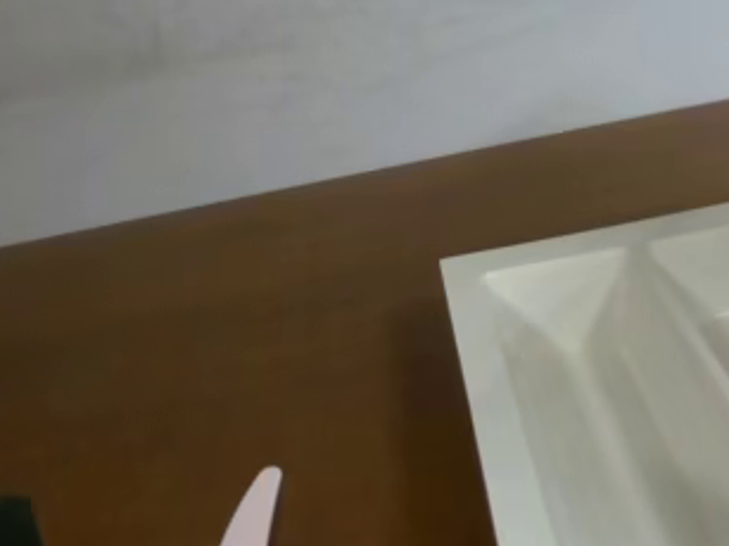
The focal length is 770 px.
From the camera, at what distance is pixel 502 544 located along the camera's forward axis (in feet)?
0.77

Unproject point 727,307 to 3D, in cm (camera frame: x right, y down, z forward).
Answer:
(18.2, 1.7, 37.5)

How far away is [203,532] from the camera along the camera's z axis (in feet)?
1.11

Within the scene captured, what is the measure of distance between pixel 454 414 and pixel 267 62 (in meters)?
0.34

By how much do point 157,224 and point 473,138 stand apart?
0.857 ft

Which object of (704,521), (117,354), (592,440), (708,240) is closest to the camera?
(704,521)

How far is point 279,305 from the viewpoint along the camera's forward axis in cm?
48.2

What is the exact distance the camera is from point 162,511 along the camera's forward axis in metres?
0.35

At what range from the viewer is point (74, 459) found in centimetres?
39.8

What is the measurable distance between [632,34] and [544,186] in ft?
0.49

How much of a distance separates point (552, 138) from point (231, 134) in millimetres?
253

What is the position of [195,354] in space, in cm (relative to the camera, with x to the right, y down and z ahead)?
(-9.7, 4.7, 45.5)

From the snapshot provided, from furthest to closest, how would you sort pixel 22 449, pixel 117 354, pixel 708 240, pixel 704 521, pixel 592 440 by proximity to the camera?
pixel 117 354 > pixel 22 449 > pixel 708 240 > pixel 592 440 > pixel 704 521

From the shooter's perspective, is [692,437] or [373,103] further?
[373,103]

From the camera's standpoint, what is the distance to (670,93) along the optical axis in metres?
0.60

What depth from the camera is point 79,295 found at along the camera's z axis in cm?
55.0

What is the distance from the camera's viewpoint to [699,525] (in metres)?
0.28

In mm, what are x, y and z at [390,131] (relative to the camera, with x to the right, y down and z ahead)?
(22, -112, 611)

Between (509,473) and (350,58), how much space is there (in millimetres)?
401

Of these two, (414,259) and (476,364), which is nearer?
(476,364)

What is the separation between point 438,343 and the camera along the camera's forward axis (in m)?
0.41

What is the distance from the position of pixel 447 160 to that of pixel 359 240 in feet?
0.42

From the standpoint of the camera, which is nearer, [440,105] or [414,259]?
[414,259]
